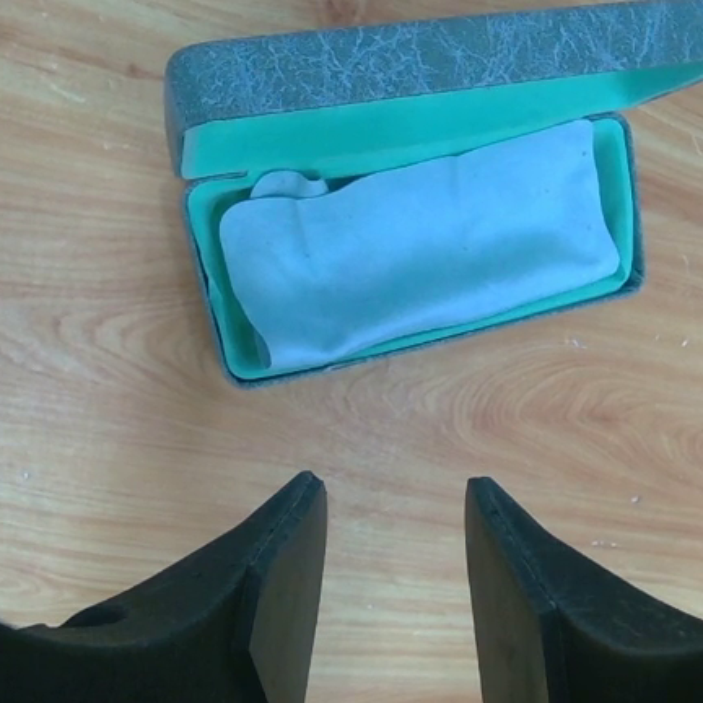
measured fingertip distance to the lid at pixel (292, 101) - 3.3 inches.
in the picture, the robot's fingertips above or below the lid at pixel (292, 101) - Below.
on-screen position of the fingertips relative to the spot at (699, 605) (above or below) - Above.
